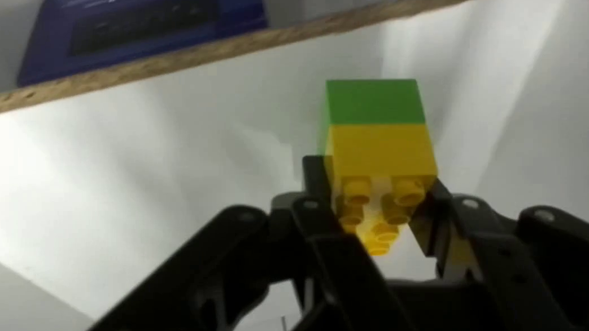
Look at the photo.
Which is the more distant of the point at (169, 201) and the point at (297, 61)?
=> the point at (169, 201)
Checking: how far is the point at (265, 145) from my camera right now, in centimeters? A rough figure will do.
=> approximately 21 cm
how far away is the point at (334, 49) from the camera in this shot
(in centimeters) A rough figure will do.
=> approximately 17 cm
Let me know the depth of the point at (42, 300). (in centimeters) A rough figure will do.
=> approximately 28 cm
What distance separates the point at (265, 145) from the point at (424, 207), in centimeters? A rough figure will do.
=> approximately 9 cm
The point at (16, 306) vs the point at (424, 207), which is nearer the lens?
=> the point at (424, 207)
